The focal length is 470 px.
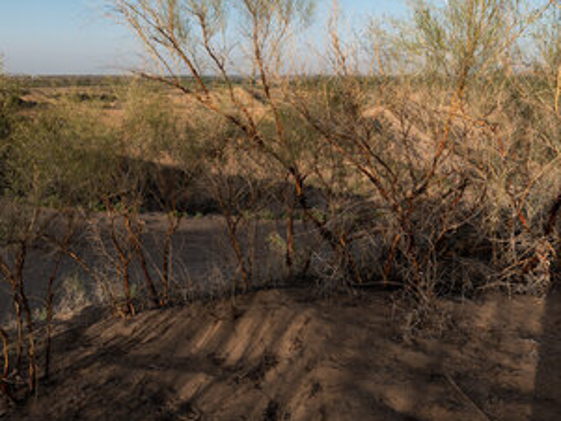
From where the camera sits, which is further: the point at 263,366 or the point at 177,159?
the point at 177,159

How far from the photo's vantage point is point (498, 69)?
15.6 feet

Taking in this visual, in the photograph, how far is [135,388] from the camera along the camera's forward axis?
3.82m

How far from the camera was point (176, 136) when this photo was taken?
18.5ft

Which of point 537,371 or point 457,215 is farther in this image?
point 457,215

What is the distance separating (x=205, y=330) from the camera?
451cm

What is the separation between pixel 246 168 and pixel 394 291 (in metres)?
2.09

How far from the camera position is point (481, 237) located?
15.3 feet

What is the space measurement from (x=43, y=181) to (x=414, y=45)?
4179 millimetres

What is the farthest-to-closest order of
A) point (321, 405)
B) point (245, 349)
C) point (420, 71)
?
point (420, 71) > point (245, 349) > point (321, 405)

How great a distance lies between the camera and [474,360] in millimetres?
3768

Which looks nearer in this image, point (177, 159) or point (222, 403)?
point (222, 403)

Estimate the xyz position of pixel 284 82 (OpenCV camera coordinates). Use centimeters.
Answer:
(1, -116, 417)

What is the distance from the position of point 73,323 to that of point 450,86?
4.68 meters

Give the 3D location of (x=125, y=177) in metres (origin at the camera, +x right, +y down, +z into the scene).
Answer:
(-1.65, -0.35, 4.79)

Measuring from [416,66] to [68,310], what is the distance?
497 cm

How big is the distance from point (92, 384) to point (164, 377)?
621mm

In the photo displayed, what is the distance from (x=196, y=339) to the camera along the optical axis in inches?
174

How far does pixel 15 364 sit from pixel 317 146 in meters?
3.64

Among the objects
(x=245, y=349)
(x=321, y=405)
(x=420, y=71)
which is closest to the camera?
(x=321, y=405)

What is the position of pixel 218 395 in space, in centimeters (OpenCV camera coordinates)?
(-50, 142, 368)

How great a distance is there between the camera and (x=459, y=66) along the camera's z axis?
13.8 feet

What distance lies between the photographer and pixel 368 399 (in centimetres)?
343
